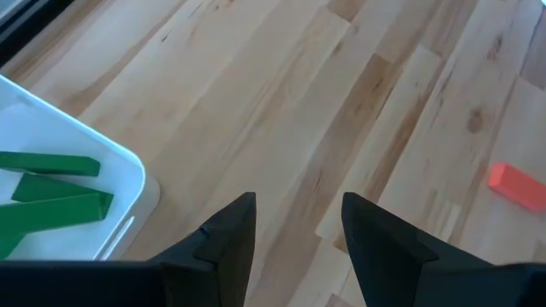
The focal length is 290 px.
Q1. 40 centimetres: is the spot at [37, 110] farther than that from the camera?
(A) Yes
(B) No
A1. B

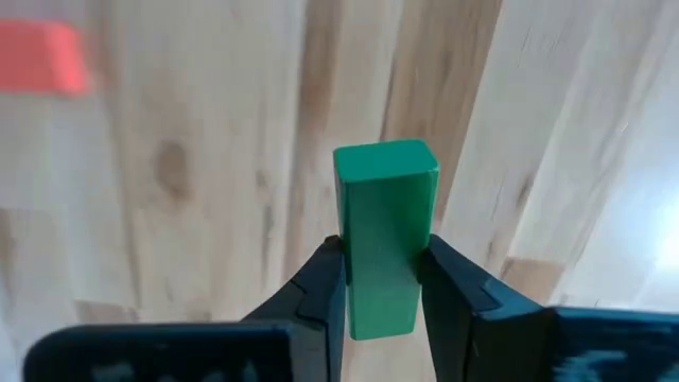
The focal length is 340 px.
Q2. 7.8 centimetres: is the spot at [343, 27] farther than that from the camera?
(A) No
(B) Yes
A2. B

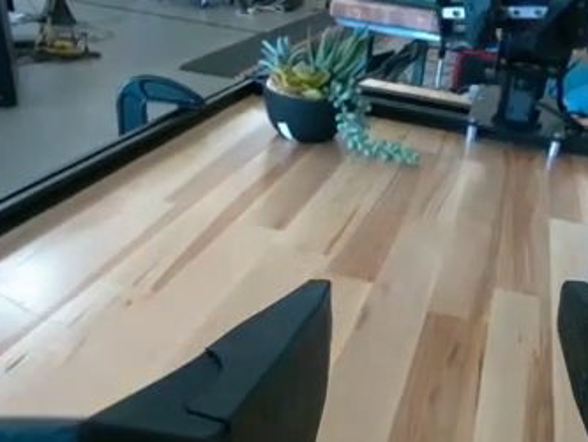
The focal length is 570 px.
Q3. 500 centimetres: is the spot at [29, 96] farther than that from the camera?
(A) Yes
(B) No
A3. B

